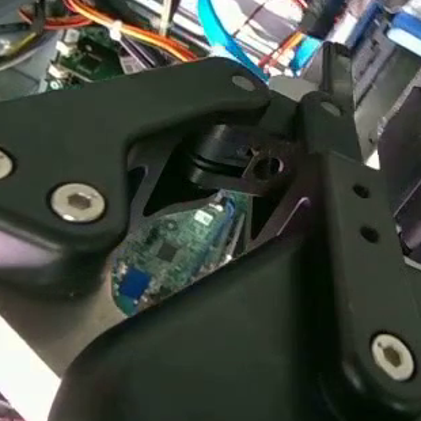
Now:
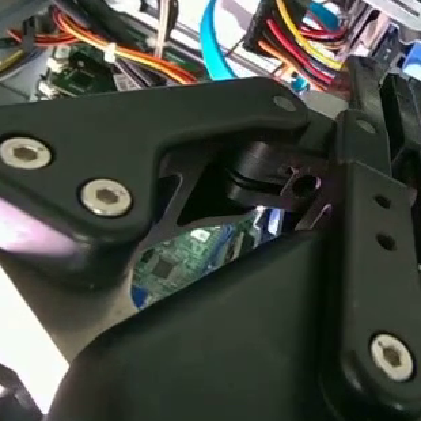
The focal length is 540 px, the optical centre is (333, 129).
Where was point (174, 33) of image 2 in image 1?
[177, 17]
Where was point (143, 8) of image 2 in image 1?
out of view
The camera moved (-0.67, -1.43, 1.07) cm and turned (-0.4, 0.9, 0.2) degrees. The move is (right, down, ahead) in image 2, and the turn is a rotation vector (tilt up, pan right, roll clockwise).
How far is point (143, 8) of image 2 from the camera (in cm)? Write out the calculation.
Same point in image 1: out of view, so can't triangulate
Estimated depth: about 33.7 cm
